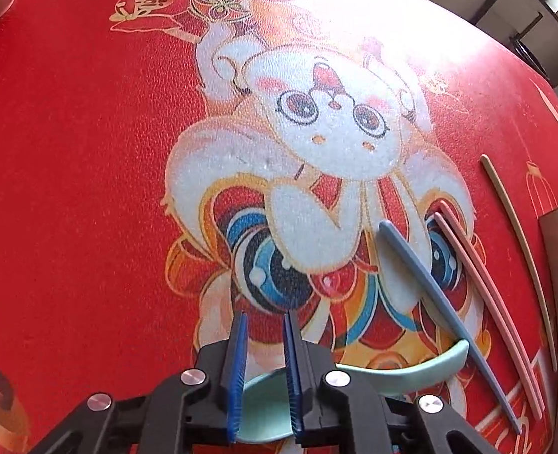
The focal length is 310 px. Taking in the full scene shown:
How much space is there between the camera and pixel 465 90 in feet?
0.883

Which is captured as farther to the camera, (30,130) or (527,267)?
(527,267)

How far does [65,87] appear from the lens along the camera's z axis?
14.5 centimetres

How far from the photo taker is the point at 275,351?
0.434 feet

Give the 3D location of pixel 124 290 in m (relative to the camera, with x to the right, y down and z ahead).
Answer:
(-0.068, 0.028, 0.122)

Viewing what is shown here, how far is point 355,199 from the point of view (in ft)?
0.563

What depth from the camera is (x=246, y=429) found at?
10.8 centimetres

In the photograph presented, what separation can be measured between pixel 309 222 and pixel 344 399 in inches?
3.92

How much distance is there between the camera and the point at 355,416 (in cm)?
6.3

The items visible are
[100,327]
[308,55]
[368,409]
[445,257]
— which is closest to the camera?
[368,409]

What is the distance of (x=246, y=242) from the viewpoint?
0.146 metres

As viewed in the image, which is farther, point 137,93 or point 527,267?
point 527,267

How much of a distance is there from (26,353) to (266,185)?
14.8 centimetres

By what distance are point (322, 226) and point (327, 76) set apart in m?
0.118

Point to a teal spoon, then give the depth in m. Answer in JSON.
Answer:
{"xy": [431, 369], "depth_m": 0.137}

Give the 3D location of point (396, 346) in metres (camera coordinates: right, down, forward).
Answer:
(0.064, 0.064, 0.149)

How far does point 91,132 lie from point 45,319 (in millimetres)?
101

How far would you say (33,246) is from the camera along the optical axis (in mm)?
114
